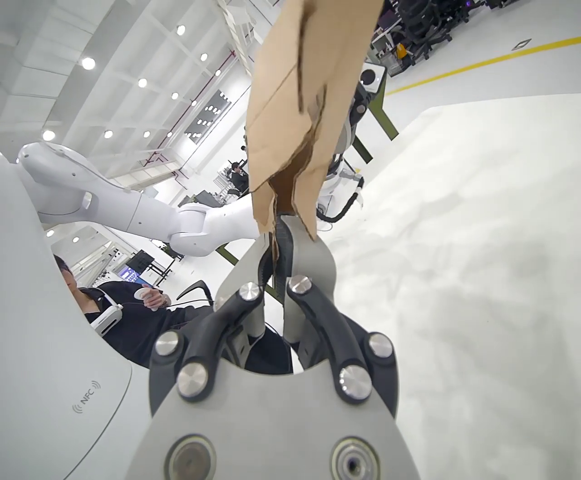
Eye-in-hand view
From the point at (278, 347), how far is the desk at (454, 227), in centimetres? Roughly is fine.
approximately 86 cm
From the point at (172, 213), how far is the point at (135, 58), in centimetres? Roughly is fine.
approximately 547 cm
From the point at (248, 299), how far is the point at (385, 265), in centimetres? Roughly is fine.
approximately 33 cm
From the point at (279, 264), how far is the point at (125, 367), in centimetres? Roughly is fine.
approximately 34 cm
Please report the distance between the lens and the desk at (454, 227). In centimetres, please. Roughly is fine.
approximately 29 cm
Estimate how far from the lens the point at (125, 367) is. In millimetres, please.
approximately 309 mm
